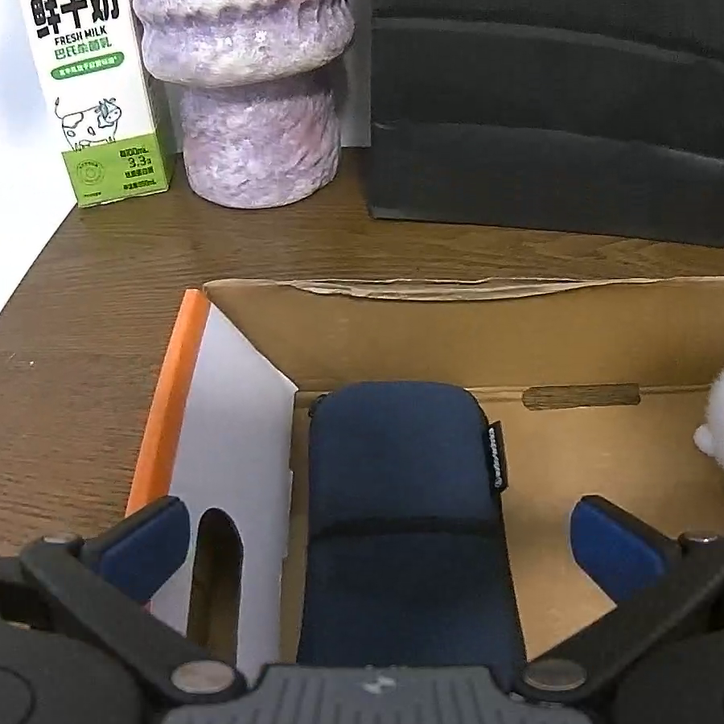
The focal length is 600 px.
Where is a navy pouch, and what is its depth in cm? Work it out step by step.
Location: (403, 508)
Edges: (308, 520), (505, 530)
Size in the image = √((505 - 308)² + (530 - 520)²) = 197 px
Real size ≈ 6.9 cm
Depth = focal length · real size / size in the image = 600 · 6.9 / 197 = 21.0 cm
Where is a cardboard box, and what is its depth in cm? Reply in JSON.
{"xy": [548, 314], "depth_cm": 23.4}
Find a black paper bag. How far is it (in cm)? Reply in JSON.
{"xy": [588, 41], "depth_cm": 28.4}
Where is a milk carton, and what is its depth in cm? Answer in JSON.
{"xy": [89, 49], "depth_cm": 31.5}
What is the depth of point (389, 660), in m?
0.166
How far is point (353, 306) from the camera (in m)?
0.230
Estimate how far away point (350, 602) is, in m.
0.180
